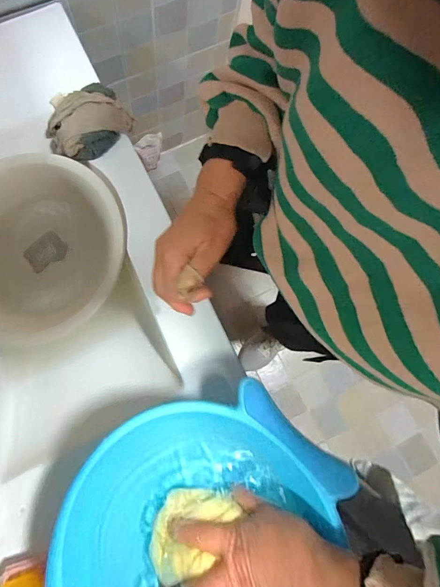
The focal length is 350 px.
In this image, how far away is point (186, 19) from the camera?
790 millimetres

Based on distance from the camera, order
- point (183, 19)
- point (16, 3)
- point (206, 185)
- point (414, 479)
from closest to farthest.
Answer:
point (206, 185)
point (16, 3)
point (183, 19)
point (414, 479)

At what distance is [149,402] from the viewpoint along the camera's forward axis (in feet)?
1.649

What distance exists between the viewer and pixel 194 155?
141.5cm

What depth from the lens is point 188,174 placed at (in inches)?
54.47

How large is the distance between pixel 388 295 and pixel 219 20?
3.165ft

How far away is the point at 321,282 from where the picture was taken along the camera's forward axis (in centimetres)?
34.8

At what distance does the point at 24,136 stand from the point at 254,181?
0.465 m

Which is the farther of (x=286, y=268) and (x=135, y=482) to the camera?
(x=135, y=482)

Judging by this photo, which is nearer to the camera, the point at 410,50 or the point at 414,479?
the point at 410,50

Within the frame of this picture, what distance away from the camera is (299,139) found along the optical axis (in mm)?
278

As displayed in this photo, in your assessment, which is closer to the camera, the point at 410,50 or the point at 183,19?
the point at 410,50

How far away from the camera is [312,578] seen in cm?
38.6

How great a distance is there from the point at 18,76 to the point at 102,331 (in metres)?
0.539

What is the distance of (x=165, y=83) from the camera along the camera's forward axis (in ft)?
3.227

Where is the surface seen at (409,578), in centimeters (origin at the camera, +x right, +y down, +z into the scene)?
(13.1, 19.9, 34.7)

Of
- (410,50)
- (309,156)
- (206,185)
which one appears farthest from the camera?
(206,185)

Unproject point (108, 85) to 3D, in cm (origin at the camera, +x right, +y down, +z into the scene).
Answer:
(-32.5, -60.7, 85.8)

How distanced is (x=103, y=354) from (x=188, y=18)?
876 mm

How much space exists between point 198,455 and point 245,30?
494mm

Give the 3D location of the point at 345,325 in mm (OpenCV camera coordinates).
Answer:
(102, 18, 339)

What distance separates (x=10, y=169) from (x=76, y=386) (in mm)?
355

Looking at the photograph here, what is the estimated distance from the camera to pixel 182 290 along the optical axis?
333mm
